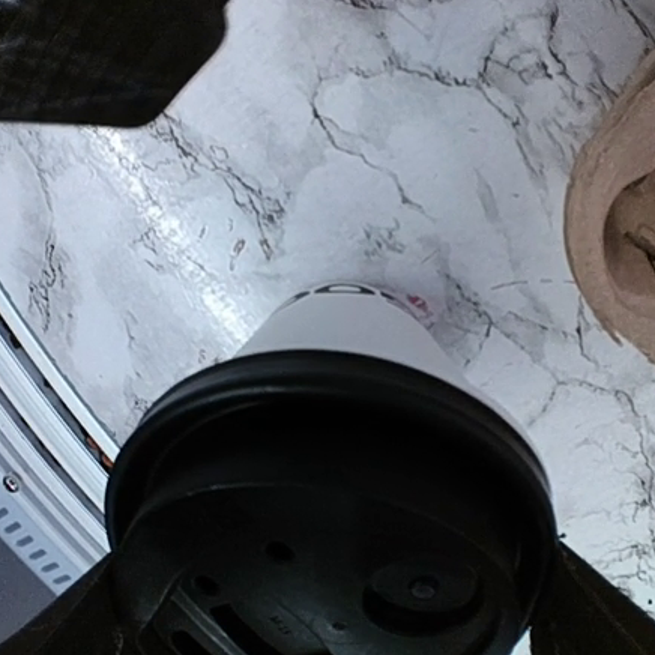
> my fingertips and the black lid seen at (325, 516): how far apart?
about 0.038 m
